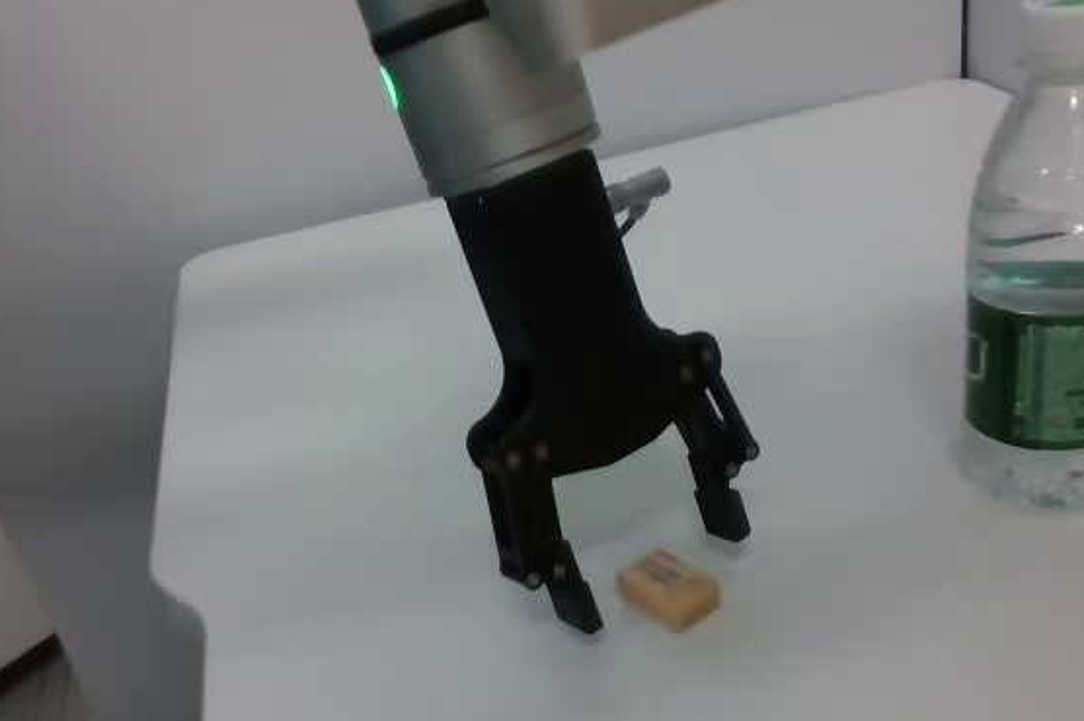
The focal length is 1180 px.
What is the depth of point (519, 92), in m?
0.342
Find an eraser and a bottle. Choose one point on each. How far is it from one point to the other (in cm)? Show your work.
Eraser: pixel (669, 587), depth ~ 42.1 cm
Bottle: pixel (1061, 349), depth ~ 41.3 cm
Gap in the image plane ~ 15.9 cm
Depth gap = 42.1 - 41.3 = 0.8 cm
Distance = sqrt(gap in the image plane**2 + depth gap**2) = sqrt(15.9**2 + 0.8**2) = 15.9 cm
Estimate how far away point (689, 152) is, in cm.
86.0
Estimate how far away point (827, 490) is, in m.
0.478
